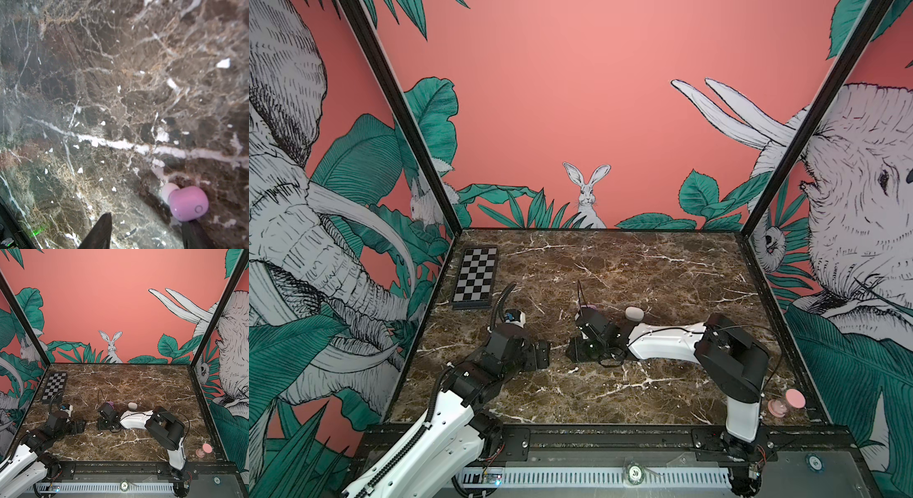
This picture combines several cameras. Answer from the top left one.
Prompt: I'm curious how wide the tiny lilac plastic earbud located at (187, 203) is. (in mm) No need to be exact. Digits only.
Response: 21

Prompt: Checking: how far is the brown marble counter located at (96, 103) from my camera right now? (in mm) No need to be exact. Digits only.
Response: 129

